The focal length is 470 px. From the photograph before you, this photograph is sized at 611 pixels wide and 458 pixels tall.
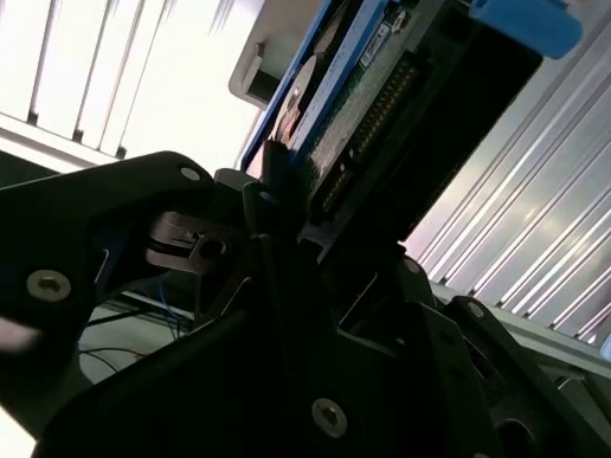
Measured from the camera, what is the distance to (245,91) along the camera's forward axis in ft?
1.170

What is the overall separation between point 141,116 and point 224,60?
0.290 feet

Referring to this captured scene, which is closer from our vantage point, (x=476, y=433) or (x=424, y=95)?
(x=476, y=433)

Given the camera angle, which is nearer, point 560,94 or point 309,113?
point 309,113

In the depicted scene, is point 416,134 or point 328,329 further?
point 416,134

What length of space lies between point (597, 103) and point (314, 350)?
0.444 metres

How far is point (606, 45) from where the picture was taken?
1.287 ft

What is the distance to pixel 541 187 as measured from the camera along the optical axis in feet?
1.516

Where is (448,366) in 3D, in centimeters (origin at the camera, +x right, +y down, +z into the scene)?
(2.6, 2.5, 8.8)

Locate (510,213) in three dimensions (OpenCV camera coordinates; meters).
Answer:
(0.204, -0.015, 0.477)

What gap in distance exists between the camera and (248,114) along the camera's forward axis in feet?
1.322

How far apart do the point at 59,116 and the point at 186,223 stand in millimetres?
356

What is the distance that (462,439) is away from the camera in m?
0.074

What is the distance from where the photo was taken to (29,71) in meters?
0.371

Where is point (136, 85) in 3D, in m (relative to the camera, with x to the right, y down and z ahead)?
(-0.142, -0.121, 0.384)

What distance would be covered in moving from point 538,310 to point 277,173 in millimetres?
500

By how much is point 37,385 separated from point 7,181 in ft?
4.796

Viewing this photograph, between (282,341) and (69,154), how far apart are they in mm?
409

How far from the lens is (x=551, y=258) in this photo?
510 millimetres

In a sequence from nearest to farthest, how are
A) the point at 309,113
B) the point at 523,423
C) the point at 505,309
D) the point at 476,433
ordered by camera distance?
the point at 476,433
the point at 523,423
the point at 309,113
the point at 505,309

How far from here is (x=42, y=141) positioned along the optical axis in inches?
15.86

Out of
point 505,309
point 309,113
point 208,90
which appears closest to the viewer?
point 309,113

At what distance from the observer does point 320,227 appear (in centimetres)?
12.4
